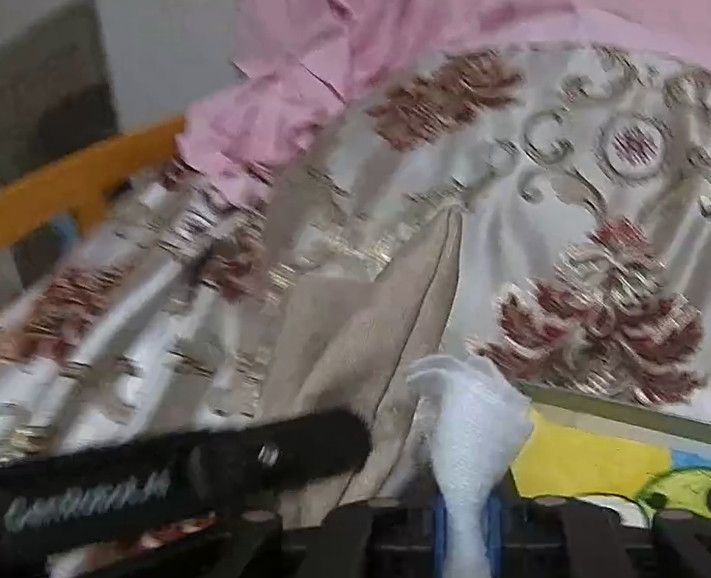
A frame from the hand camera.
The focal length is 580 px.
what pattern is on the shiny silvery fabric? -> Reddish-brown flowers and scrollwork
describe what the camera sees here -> A bunched white cloth is at the gripper, in front of a beige cloth and shiny floral fabric, with pink fabric behind and an orange-brown wooden rail on the left.
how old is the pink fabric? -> Can't tell from the photo.
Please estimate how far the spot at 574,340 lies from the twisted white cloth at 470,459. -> The twisted white cloth at 470,459 lies at a distance from the spot at 574,340 of about 11.9 inches.
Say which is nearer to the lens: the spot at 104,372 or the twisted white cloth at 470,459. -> Between the spot at 104,372 and the twisted white cloth at 470,459, the one more in the foreground is the twisted white cloth at 470,459.
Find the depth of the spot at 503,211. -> The spot at 503,211 sits 17.0 inches from the camera.
